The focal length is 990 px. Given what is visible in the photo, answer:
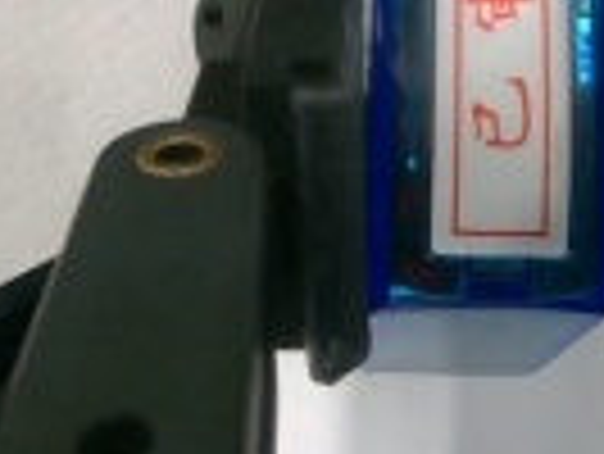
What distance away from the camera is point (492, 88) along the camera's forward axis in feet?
0.31

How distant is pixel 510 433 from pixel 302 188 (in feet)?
0.50

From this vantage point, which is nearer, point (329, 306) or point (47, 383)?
point (47, 383)

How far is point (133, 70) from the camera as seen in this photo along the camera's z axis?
0.27 meters

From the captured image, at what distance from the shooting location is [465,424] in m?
0.23

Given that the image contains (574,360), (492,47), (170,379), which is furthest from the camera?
(574,360)

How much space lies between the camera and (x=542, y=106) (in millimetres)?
94

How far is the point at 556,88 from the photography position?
0.09m

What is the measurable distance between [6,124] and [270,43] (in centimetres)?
18.4

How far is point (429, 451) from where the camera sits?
222 millimetres

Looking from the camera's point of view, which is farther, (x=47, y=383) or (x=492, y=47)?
(x=492, y=47)

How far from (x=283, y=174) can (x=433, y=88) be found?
1.8 centimetres

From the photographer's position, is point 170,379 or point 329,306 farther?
point 329,306

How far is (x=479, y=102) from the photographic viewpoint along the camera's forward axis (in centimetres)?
9.4

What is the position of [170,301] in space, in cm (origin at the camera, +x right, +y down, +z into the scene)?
(-0.8, 0.5, 6.6)

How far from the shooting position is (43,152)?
25.7 cm

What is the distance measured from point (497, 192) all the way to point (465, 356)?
0.03 m

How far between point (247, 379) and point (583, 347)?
19.1 centimetres

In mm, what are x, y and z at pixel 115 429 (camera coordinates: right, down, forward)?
(-10, 11, 58)

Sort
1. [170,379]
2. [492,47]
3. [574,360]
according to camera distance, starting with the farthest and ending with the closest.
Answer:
[574,360]
[492,47]
[170,379]

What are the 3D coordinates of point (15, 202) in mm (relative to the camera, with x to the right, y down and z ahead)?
(-69, -7, 249)

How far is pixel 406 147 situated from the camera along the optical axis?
0.313 ft

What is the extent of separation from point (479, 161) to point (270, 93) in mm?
22
